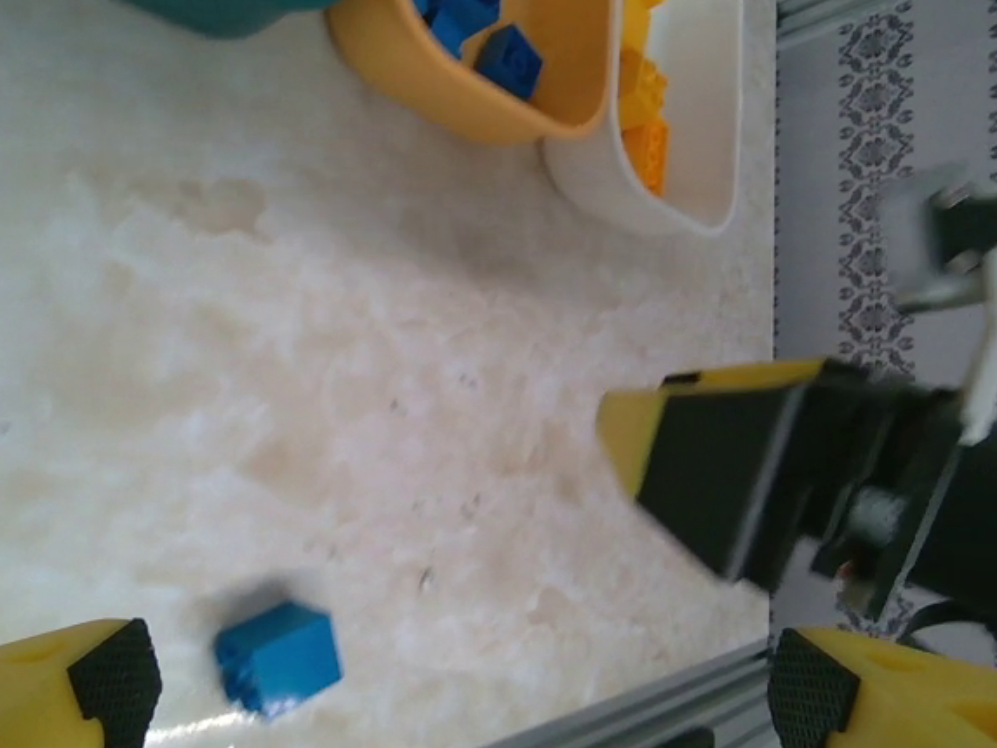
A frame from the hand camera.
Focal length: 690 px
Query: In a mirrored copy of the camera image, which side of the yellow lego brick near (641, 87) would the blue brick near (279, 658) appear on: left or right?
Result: Right.
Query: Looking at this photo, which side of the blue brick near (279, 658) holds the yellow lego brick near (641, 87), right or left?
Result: Right.
